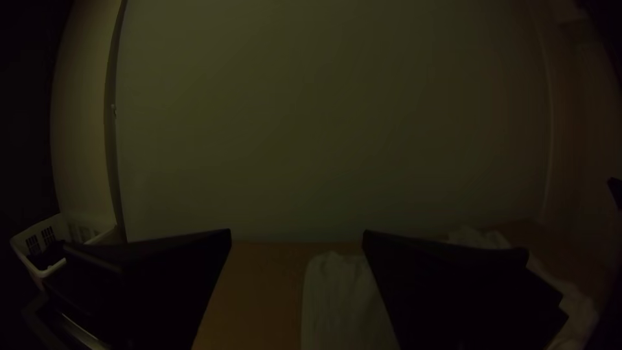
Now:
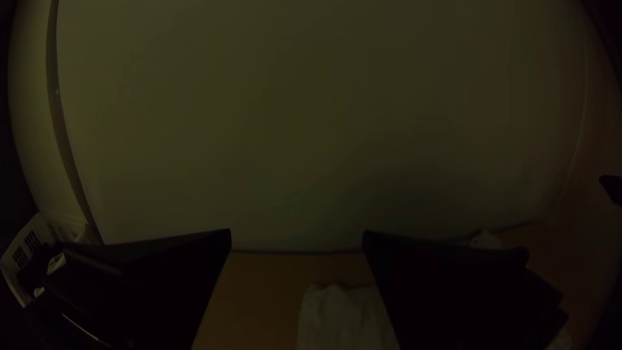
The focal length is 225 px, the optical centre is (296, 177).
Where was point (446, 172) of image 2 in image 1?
[413, 167]
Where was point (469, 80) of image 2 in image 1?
[418, 96]
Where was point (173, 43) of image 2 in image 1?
[222, 77]
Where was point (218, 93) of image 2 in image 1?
[251, 111]
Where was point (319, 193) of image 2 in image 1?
[317, 184]
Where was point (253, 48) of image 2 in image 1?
[274, 84]
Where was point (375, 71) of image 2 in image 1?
[349, 97]
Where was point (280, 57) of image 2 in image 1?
[290, 90]
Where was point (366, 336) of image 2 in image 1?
[360, 282]
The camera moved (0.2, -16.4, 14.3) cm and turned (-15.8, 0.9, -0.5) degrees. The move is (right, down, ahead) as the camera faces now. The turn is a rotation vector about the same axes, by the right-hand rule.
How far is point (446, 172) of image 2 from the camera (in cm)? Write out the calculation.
Same point in image 1: (413, 167)
Lens distortion: too large to triangulate
Estimated depth ≈ 38.5 cm
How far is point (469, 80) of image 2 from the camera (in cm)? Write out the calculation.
Same point in image 1: (418, 96)
Lens distortion: too large to triangulate
Estimated depth ≈ 29.0 cm
